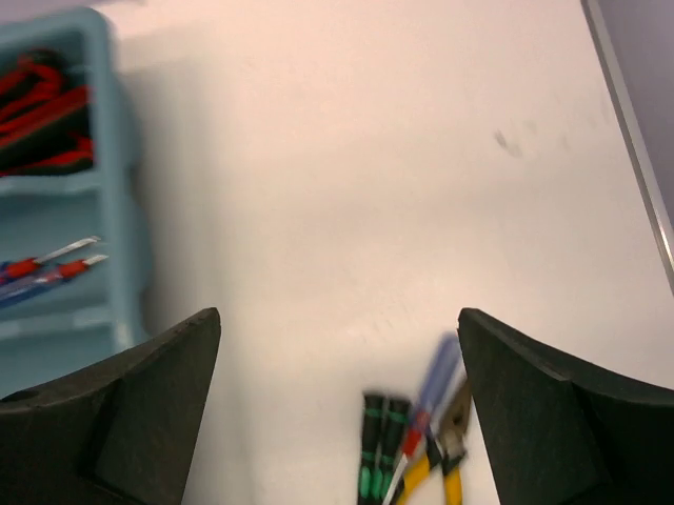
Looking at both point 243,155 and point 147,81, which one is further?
point 147,81

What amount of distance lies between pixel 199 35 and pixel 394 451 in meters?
0.44

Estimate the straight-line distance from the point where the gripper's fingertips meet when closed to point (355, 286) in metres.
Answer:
0.22

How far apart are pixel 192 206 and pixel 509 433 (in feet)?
1.17

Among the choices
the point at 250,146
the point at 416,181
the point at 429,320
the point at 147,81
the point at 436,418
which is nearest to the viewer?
the point at 436,418

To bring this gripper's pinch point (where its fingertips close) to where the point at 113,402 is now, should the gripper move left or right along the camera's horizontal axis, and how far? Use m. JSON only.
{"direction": "left", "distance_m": 0.043}

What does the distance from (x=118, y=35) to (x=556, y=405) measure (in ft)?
1.74

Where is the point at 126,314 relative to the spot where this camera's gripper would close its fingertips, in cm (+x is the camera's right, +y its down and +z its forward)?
(-15.0, 1.8, 14.2)

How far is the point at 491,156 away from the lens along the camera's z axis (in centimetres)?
37.2

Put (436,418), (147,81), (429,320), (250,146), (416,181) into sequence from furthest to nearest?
(147,81) → (250,146) → (416,181) → (429,320) → (436,418)

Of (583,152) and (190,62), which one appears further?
(190,62)

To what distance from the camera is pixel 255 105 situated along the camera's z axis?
1.334 ft

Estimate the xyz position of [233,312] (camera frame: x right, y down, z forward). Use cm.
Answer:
(-9.8, 5.2, 37.3)

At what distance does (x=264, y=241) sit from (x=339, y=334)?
0.356 ft

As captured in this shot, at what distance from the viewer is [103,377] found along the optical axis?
0.284ft

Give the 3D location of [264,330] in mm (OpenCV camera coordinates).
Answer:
(-68, 67, 367)

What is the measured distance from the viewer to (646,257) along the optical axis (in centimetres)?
34.4

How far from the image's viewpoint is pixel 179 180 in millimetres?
402

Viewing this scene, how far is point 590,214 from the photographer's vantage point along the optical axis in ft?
1.16

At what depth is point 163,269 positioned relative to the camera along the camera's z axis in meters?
0.39

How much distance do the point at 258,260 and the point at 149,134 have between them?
0.18m

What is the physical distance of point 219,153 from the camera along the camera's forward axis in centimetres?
40.2

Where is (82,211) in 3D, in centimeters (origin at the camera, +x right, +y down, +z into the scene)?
(-23.6, -4.0, 37.4)

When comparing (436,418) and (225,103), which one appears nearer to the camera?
(436,418)

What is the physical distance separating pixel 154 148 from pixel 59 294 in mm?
165

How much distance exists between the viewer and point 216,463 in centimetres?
35.2

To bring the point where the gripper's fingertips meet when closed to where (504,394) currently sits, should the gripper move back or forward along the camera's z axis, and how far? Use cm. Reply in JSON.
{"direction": "back", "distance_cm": 4.2}
